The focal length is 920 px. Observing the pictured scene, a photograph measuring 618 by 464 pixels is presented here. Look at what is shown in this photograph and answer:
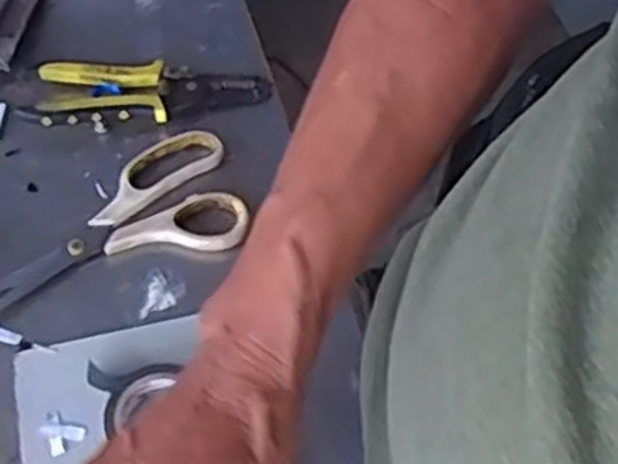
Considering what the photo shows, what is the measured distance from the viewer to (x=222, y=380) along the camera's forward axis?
1.174ft

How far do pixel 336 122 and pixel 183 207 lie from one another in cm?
21.1

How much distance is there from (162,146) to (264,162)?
0.070m

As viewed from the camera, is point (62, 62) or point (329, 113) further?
point (62, 62)

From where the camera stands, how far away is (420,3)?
0.389 metres

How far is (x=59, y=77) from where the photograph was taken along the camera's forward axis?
640mm

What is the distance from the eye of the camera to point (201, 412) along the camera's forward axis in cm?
34.7

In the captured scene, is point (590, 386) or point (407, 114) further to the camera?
point (407, 114)

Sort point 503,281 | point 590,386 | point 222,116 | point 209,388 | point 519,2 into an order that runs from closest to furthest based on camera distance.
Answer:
point 590,386 → point 503,281 → point 209,388 → point 519,2 → point 222,116

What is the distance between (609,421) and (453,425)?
0.053 m

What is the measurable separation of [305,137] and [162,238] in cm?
20.3

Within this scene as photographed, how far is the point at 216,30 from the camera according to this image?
0.694 meters

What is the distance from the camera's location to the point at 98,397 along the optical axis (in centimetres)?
50.4

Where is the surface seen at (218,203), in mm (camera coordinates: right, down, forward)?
(-58, -18, 582)

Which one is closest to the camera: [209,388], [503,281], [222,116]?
[503,281]

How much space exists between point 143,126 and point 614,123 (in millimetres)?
397

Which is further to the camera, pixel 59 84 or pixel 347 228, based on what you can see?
pixel 59 84

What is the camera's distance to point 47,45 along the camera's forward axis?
0.651m

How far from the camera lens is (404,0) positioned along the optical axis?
39.0 centimetres

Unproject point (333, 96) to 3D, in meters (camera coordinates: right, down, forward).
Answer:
(0.010, -0.057, 0.391)

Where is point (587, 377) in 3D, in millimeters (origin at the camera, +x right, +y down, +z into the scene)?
(75, 39, 265)

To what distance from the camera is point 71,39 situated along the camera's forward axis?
2.165 feet

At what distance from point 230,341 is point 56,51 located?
0.364 metres
